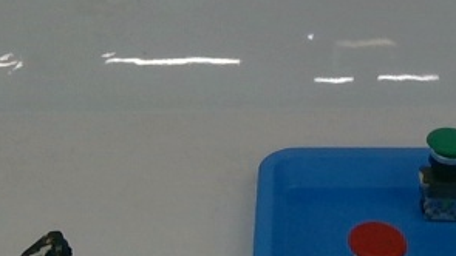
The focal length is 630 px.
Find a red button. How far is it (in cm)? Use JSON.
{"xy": [376, 242], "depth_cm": 39.7}
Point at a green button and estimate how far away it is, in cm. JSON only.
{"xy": [452, 142], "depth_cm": 50.2}
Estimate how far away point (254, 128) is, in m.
0.676
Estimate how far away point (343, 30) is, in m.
0.712
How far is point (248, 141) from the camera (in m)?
0.652
